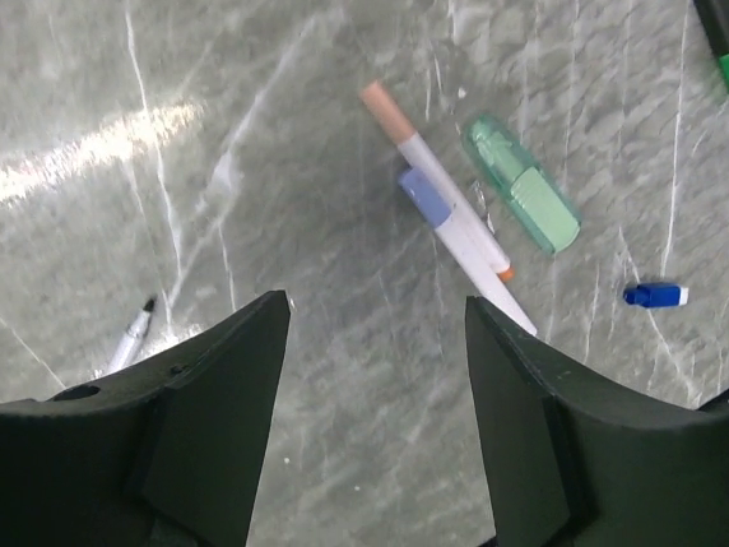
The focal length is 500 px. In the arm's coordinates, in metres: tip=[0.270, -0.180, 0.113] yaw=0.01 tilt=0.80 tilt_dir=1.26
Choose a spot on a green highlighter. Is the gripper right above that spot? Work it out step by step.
Green highlighter: at (512, 171)
Where the gripper would land: (321, 255)
Error right in the picture ≈ 0.094 m
Error up in the picture ≈ 0.042 m
Picture right, in the arm's axes = (cos(yaw), sin(yaw)) = (cos(0.01), sin(0.01)) = (1.000, 0.010)
Picture up, in the arm's axes = (-sin(yaw), cos(yaw)) = (-0.010, 1.000)
Move = error right × picture right + error up × picture up = 0.094 × (1.000, 0.010) + 0.042 × (-0.010, 1.000) = (0.094, 0.043) m
New position = tip + move = (0.270, -0.180) + (0.094, 0.043) = (0.364, -0.137) m
Length of the move = √(0.094² + 0.043²) = 0.103 m
Lined up (within 0.02 m)? 0.103 ≥ 0.02, so no
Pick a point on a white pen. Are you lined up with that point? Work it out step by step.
White pen: at (133, 338)
Where the gripper would land: (321, 255)
Error right in the picture ≈ -0.086 m
Error up in the picture ≈ -0.035 m
Picture right, in the arm's axes = (cos(yaw), sin(yaw)) = (cos(0.01), sin(0.01)) = (1.000, 0.010)
Picture up, in the arm's axes = (-sin(yaw), cos(yaw)) = (-0.010, 1.000)
Move = error right × picture right + error up × picture up = -0.086 × (1.000, 0.010) + (-0.035) × (-0.010, 1.000) = (-0.086, -0.036) m
New position = tip + move = (0.270, -0.180) + (-0.086, -0.036) = (0.184, -0.216) m
Length of the move = √((-0.086)² + (-0.036)²) = 0.093 m
Lined up (within 0.02 m)? 0.093 ≥ 0.02, so no
